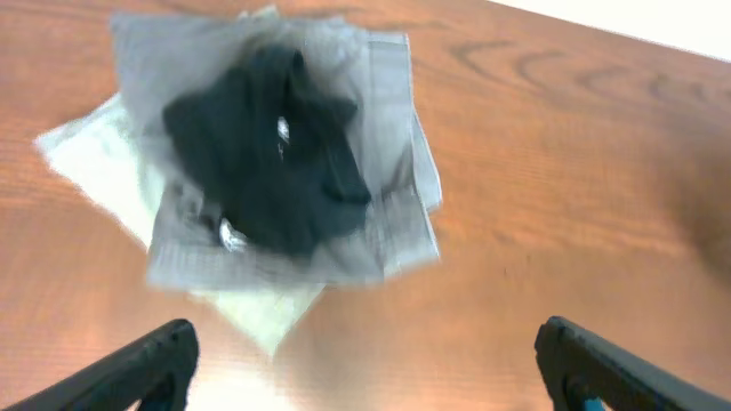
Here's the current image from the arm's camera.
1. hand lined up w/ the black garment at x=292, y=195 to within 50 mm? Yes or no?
No.
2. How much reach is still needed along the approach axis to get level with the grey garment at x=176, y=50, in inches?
10.3 in.
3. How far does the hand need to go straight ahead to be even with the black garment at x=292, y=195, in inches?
7.8 in.
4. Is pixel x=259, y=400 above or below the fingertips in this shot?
Below.
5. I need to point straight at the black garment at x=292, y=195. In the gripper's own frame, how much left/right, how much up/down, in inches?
2.3 in left / 2.0 in down.
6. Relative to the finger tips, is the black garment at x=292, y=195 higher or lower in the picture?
Higher.
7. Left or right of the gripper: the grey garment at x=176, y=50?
Left.
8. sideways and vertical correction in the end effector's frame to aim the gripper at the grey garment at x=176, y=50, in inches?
6.3 in left / 2.1 in up.
